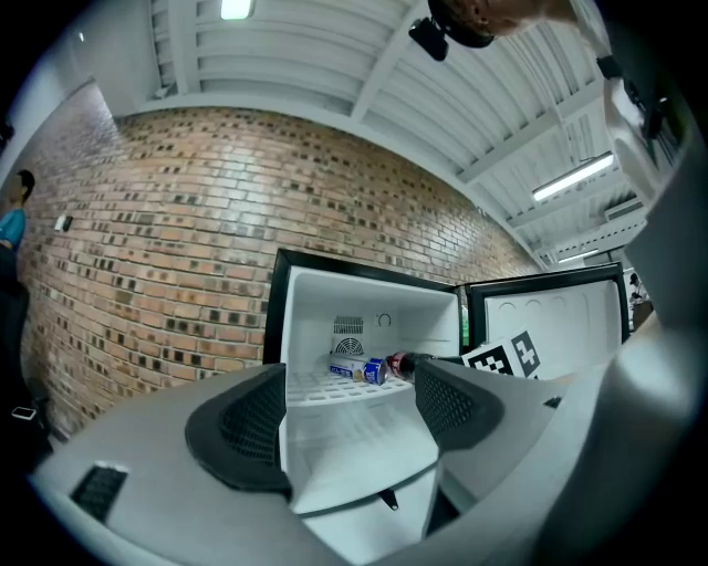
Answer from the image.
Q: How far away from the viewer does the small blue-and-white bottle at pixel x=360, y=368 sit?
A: Approx. 32.7 cm.
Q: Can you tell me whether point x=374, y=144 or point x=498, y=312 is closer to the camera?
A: Point x=498, y=312.
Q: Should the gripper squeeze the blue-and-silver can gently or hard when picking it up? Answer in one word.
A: Gently
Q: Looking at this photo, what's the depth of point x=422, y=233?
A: Approx. 110.5 cm.
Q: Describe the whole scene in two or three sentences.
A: A small fridge with a black frame and white interior stands open in front of the gripper's two dark fingers, with drink containers lying on its shelf. Behind it is a brick wall under a white ceiling with bright lights. A person in a blue top is at the far left, and part of another person shows at the top right.
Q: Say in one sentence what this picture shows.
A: A gripper camera looks into a small open fridge holding a few drinks, with a brick wall behind it.
